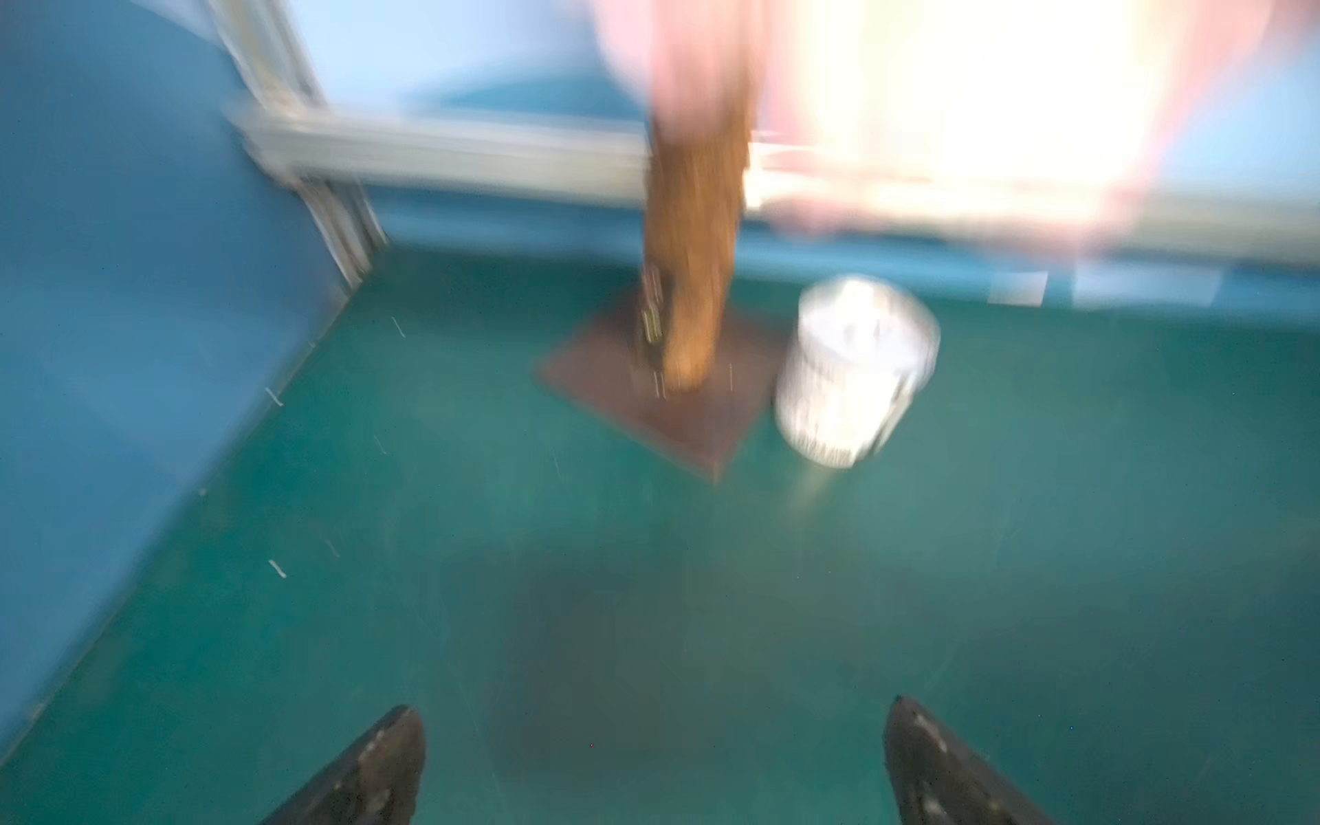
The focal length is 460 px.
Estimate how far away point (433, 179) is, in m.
0.323
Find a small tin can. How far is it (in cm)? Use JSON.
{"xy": [859, 365], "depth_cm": 23.0}
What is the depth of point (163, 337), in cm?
26.9
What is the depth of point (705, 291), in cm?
24.1
